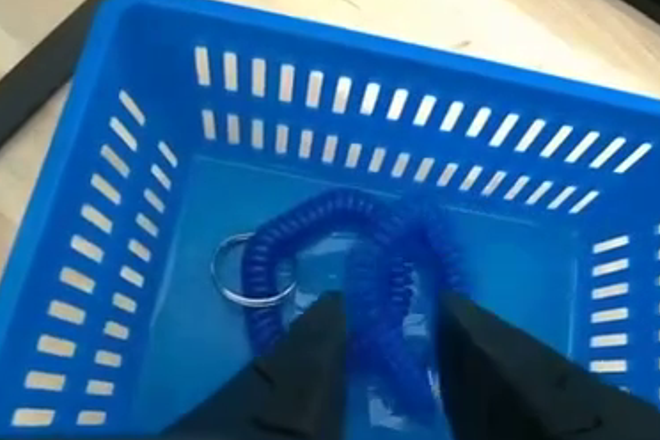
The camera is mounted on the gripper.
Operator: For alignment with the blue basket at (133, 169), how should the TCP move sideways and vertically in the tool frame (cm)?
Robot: left by 6.1 cm; up by 1.8 cm
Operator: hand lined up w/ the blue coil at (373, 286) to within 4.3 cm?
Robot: yes
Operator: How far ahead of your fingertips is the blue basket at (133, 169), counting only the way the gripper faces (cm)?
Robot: 3.9 cm
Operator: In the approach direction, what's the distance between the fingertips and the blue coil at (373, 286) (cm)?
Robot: 5.0 cm
